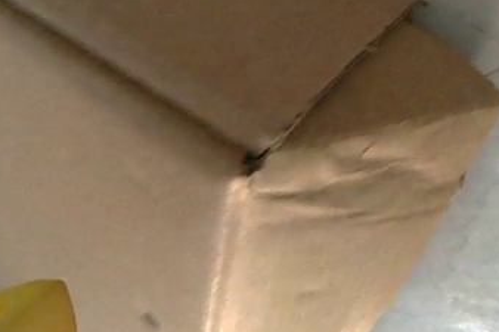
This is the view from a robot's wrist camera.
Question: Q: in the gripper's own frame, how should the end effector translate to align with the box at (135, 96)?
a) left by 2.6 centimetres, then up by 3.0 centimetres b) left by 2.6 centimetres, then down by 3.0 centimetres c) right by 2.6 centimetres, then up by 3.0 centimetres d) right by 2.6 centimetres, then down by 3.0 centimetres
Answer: a

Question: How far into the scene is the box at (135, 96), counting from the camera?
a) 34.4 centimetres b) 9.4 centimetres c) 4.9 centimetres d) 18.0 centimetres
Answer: b

